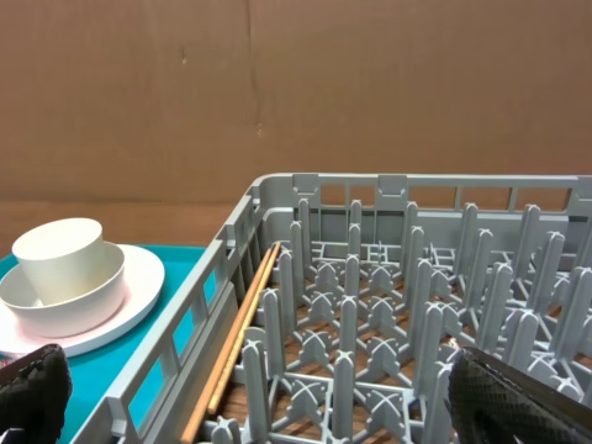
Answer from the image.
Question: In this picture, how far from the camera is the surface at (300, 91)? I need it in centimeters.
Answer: 56.2 cm

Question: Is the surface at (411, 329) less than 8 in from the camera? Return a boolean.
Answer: false

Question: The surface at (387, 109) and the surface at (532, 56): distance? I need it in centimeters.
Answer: 17.5 cm

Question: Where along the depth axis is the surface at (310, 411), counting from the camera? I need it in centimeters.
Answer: 27.4 cm

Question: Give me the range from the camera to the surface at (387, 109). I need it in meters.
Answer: 0.559 m

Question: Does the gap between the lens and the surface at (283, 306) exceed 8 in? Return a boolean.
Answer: true

